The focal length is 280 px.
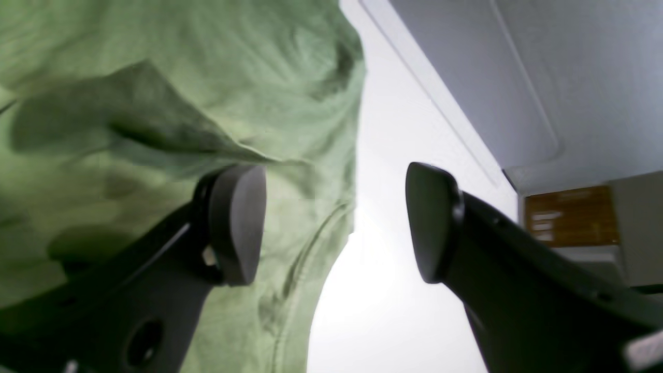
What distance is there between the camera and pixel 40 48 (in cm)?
12.3

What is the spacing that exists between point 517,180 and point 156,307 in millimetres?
676

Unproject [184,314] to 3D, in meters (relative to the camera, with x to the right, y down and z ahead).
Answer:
(-0.039, 0.034, 0.075)

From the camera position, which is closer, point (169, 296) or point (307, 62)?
point (169, 296)

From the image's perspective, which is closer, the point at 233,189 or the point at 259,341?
the point at 233,189

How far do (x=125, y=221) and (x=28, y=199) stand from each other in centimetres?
3.5

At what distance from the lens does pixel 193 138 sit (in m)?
0.162

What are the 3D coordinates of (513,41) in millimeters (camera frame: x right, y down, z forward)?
(249, -200, 388)

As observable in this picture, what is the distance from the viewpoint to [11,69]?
11.5 cm

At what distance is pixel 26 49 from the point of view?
4.70 inches

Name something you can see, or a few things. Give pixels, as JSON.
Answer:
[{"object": "brown label", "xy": [570, 215]}]

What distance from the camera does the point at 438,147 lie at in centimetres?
39.5

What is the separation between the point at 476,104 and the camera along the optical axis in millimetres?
476

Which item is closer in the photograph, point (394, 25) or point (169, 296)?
point (169, 296)

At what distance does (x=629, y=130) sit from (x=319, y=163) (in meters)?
0.517

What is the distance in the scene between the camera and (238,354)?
6.29 inches

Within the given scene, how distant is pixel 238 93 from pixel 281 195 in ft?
0.243

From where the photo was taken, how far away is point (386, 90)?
1.059ft
